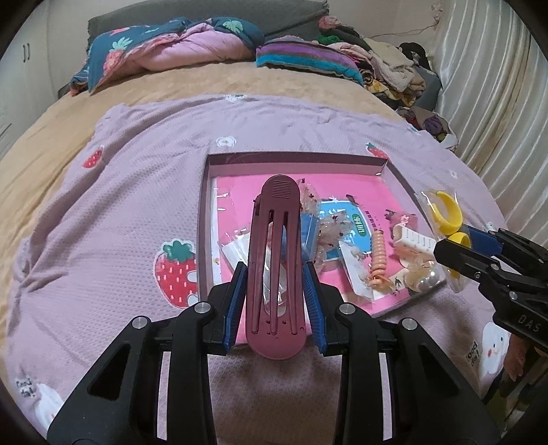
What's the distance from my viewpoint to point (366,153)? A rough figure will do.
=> about 383 millimetres
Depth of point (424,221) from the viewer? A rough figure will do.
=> about 258 millimetres
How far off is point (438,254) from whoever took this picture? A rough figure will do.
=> about 113 millimetres
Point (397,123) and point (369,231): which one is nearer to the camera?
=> point (369,231)
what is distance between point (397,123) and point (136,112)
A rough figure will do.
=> about 779 millimetres
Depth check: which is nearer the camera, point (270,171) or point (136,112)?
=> point (270,171)
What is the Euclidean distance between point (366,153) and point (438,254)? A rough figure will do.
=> about 320 millimetres
